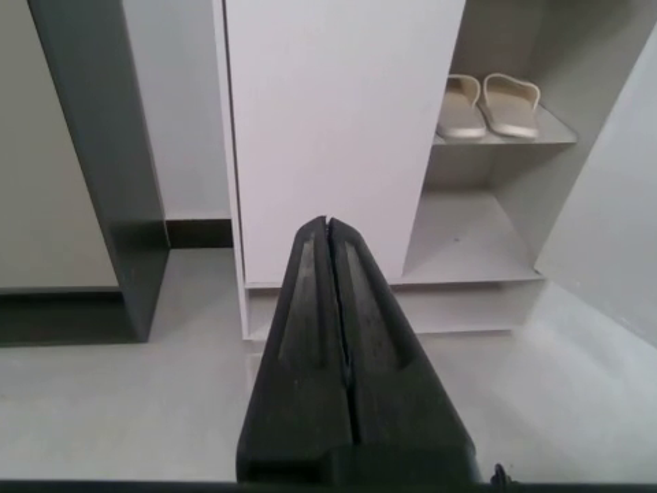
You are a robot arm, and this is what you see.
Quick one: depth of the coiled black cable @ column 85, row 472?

Not in this picture.

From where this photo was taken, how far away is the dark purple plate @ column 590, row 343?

No dark purple plate visible.

What's the z-distance of the floor @ column 60, row 411 from the camera?

Approx. 22.5 inches.

